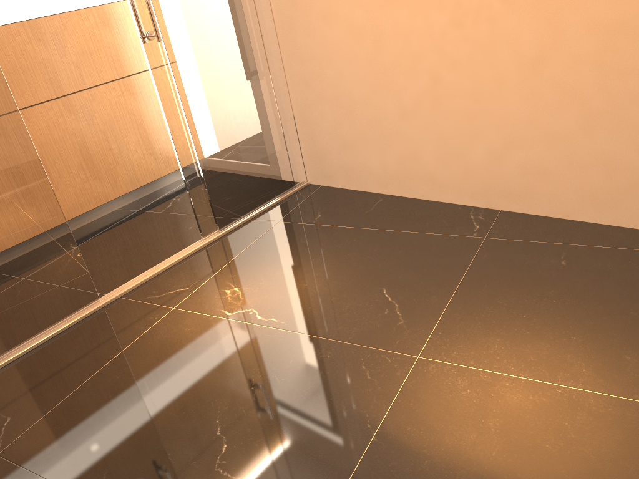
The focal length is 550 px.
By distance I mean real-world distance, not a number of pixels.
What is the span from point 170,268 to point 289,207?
3.05ft

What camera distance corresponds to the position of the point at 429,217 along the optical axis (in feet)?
10.7

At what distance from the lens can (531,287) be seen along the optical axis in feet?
8.03

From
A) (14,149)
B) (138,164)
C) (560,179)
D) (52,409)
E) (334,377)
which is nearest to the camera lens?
(334,377)

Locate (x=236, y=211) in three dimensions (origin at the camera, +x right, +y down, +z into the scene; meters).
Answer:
(-0.55, -0.19, 3.62)

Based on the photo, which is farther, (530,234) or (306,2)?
(306,2)

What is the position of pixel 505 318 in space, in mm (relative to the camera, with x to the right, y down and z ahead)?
(768, 327, 2291)

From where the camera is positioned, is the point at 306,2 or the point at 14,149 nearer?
the point at 14,149

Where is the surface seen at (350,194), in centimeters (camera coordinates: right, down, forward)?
(21, -31, 378)

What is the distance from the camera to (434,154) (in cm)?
328

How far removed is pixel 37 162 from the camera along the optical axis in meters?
2.67

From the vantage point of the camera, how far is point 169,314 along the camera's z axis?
2812 millimetres

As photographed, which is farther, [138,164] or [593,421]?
[138,164]

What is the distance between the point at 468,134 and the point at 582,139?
23.7 inches

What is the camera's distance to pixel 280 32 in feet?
11.9

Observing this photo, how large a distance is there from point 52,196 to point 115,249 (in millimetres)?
975

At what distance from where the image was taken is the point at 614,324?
2138 millimetres

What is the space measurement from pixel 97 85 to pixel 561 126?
3169 millimetres

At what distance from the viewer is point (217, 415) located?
2.09 m

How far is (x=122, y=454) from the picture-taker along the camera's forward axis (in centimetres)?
200

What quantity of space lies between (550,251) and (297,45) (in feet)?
6.65

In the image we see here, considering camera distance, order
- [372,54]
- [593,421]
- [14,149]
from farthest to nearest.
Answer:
1. [372,54]
2. [14,149]
3. [593,421]

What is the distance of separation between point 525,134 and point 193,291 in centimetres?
193
